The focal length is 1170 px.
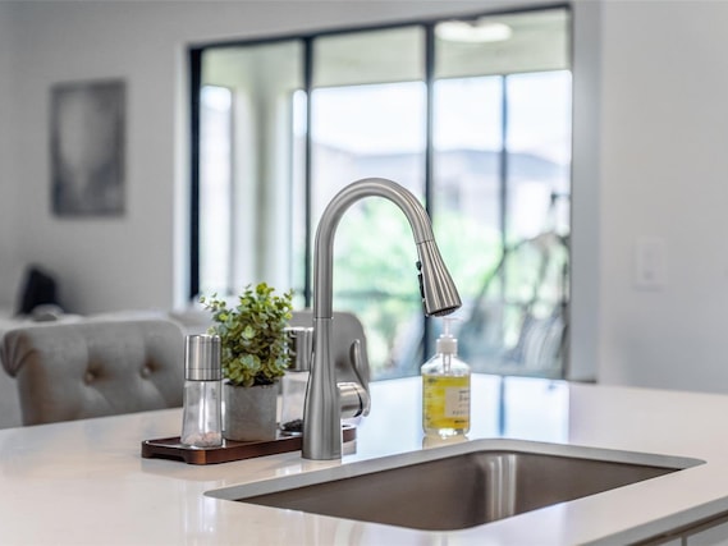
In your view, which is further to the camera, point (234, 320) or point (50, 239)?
point (50, 239)

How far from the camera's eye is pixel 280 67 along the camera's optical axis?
639 centimetres

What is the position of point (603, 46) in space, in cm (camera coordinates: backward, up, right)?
(-328, 63, 67)

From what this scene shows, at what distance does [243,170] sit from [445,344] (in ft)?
17.1

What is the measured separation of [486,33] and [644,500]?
483 cm

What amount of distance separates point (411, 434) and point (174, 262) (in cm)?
490

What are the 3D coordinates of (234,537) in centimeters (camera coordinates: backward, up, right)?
(-103, -23, -11)

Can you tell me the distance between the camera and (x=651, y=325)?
3221mm

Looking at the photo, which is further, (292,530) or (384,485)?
(384,485)

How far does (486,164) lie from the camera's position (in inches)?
235

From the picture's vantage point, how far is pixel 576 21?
190 inches

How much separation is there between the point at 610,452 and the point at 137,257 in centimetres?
534

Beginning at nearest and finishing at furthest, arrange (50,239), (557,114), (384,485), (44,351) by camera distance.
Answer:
(384,485) < (44,351) < (557,114) < (50,239)

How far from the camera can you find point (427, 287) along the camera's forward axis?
1.30m

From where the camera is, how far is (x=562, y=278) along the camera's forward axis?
5.58 metres

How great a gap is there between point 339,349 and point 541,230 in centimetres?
331

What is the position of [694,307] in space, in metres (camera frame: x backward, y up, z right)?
(-3.15, -0.09, 0.89)

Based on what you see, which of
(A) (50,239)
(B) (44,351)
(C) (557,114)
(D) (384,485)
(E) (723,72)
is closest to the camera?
(D) (384,485)

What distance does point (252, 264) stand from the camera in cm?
671

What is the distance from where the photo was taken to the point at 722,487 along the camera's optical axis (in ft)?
4.25

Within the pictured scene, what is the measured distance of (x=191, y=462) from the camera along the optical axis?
142 cm

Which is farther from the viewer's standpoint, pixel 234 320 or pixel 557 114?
pixel 557 114

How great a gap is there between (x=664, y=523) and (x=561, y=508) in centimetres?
10
